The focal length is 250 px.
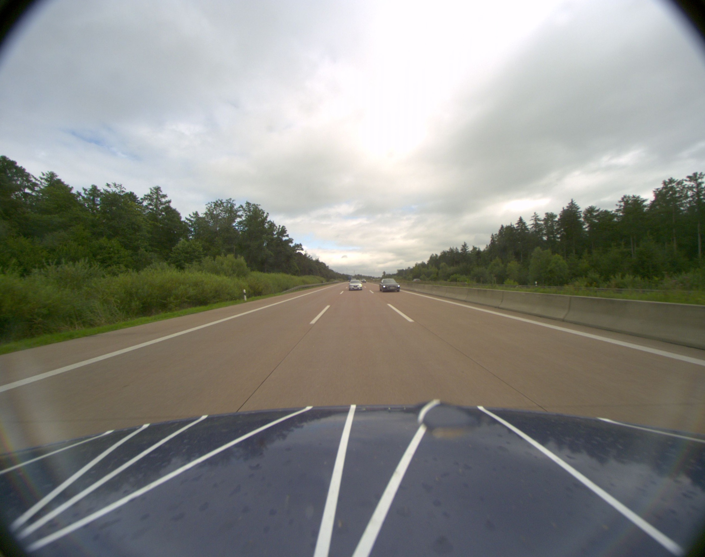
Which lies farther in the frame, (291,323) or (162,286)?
(162,286)

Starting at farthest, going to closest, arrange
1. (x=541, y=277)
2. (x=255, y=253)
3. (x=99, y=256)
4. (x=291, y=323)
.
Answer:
(x=255, y=253) → (x=541, y=277) → (x=99, y=256) → (x=291, y=323)

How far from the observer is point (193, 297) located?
18.9 meters

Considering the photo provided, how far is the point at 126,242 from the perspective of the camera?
162 feet

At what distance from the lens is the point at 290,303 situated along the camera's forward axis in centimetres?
1760

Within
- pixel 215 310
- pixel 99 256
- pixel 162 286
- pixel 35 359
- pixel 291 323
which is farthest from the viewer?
pixel 99 256

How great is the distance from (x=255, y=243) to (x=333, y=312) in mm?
64308

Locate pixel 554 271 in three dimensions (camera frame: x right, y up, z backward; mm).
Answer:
(40254, 2032, -49615)

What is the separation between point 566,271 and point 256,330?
58.8 metres

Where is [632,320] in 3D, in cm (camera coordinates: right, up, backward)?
(671, -94, -596)

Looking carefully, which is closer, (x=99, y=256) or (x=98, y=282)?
(x=98, y=282)

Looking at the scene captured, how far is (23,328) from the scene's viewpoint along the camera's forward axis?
972 centimetres

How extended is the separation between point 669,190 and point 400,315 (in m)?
91.4

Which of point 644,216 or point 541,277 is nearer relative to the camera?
point 541,277

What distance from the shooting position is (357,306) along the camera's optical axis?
14.7 meters

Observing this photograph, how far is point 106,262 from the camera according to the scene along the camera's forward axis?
40.9 meters

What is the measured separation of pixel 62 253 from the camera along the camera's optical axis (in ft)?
113

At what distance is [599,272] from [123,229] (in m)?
93.1

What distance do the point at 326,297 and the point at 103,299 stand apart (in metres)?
14.7

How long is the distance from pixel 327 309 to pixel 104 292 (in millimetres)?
13782

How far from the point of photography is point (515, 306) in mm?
10335

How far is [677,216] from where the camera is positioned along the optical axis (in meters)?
61.1

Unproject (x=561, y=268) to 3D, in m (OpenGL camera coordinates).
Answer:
(41.63, 2.65, -49.55)
